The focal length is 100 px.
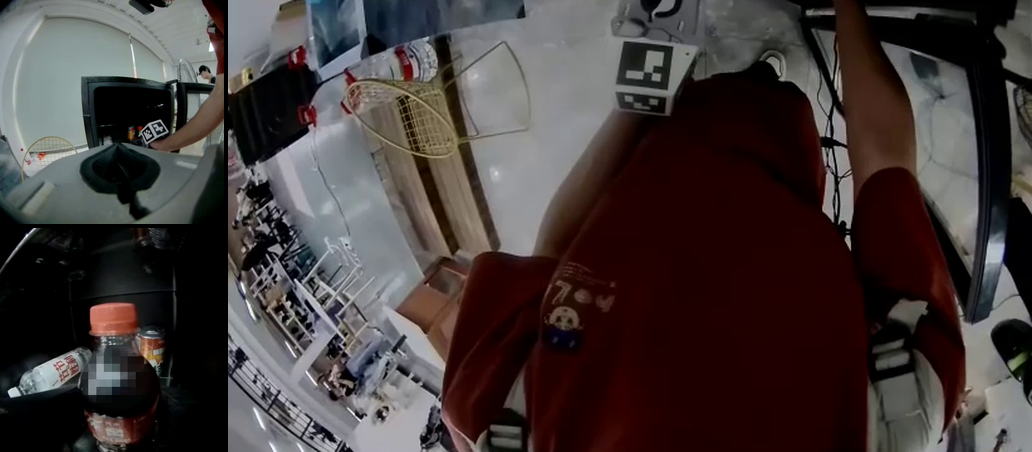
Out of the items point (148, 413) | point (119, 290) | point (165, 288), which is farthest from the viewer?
point (119, 290)

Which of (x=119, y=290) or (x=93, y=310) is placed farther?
(x=119, y=290)

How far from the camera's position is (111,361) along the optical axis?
0.068 m

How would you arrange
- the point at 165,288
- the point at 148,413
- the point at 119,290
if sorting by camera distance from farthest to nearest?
1. the point at 119,290
2. the point at 165,288
3. the point at 148,413

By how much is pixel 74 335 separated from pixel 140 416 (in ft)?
1.052

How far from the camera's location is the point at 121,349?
0.222ft

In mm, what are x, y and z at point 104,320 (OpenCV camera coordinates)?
(-5, -12, 61)

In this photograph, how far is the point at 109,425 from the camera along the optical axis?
6.4cm

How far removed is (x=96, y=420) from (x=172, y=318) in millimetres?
237

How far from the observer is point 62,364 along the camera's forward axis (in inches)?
9.36

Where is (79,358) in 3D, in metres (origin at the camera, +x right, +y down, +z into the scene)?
(-0.093, 0.053, 0.284)

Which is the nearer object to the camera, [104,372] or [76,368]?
[104,372]

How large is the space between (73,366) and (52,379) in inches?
2.54

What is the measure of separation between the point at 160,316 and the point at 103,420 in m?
0.228

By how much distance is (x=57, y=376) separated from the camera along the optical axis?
0.214 meters

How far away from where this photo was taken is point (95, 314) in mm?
65

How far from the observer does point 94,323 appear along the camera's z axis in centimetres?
6.6

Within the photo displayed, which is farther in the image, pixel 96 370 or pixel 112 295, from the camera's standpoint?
pixel 112 295

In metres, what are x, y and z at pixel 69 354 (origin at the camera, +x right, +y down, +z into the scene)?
(-0.117, 0.041, 0.274)

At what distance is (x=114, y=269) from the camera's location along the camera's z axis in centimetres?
23.2

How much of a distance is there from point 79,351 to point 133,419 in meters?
0.270

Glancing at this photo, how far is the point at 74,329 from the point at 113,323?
303 mm

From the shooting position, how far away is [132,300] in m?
0.238
